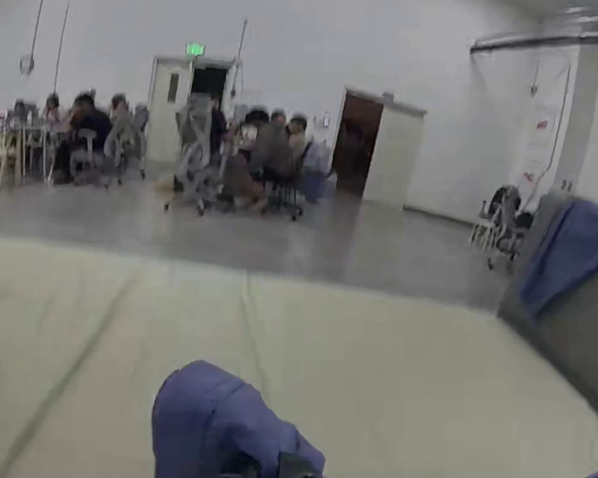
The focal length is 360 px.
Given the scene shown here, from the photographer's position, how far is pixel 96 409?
1.439 feet

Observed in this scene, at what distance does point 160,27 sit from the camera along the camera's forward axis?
5.71 m

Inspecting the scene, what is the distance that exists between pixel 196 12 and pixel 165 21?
56.1 centimetres

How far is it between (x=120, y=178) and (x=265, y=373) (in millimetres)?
4874

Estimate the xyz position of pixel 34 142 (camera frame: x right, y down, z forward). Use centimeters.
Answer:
(-345.8, -144.4, 395.8)

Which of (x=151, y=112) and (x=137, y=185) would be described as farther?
(x=151, y=112)

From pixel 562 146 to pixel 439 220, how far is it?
311.9 cm

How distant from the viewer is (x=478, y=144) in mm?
7170

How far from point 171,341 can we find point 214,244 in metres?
2.29

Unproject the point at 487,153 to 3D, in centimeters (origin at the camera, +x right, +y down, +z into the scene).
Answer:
(408.4, -197.4, 725.8)

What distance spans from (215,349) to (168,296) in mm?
233

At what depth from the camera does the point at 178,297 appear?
84.3 centimetres

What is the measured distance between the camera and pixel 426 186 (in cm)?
732.8

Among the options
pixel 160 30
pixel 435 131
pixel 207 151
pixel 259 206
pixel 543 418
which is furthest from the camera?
pixel 435 131

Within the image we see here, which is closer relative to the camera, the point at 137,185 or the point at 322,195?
the point at 137,185

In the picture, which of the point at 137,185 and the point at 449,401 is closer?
the point at 449,401

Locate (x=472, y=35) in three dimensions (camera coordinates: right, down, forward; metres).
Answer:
(3.646, -4.335, 6.432)

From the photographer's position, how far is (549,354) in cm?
93.4

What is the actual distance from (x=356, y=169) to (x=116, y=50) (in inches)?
200.65

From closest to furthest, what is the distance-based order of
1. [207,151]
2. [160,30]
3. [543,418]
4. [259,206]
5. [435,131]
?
[543,418] < [207,151] < [259,206] < [160,30] < [435,131]

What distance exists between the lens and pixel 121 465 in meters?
0.36

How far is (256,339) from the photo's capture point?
0.74m

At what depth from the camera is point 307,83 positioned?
6.42 metres
